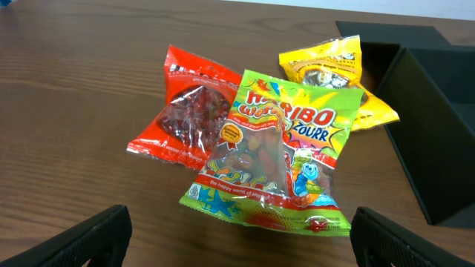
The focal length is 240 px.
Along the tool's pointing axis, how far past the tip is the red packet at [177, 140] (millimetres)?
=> 135 millimetres.
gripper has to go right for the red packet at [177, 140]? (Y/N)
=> N.
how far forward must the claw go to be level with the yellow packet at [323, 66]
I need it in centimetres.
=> 25.4 centimetres.
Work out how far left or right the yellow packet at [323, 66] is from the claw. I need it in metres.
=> 0.113 metres right.
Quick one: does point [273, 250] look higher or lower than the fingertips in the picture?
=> Lower.
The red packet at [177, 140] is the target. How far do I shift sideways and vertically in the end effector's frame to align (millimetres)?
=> 59 millimetres left, 36 millimetres down.
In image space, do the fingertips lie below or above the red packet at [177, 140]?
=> Below.
